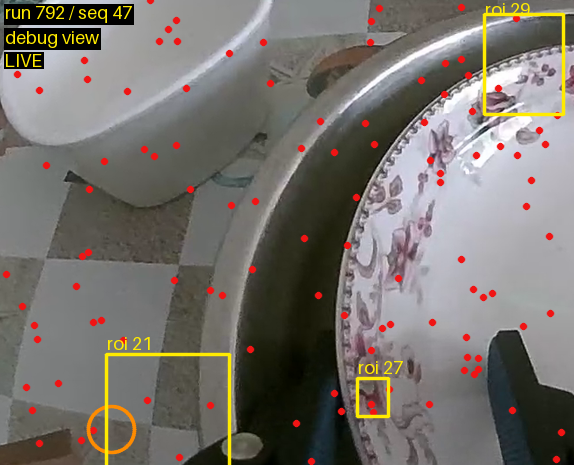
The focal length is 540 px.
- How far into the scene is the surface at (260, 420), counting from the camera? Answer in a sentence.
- The camera sees the surface at (260, 420) at a depth of 3.8 inches.
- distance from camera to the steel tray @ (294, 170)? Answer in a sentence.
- Along the camera's viewing axis, the steel tray @ (294, 170) is 5.2 inches out.
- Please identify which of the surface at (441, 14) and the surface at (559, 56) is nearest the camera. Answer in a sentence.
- Of the two, the surface at (441, 14) and the surface at (559, 56), the one nearest the camera is the surface at (559, 56).
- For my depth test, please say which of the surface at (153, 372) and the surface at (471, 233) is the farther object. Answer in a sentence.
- As for the surface at (153, 372) and the surface at (471, 233), the farther away is the surface at (153, 372).
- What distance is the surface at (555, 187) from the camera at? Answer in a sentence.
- The z-distance from the camera to the surface at (555, 187) is 5.7 inches.
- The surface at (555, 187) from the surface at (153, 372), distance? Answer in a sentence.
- As the crow flies, the surface at (555, 187) to the surface at (153, 372) is 5.8 inches.
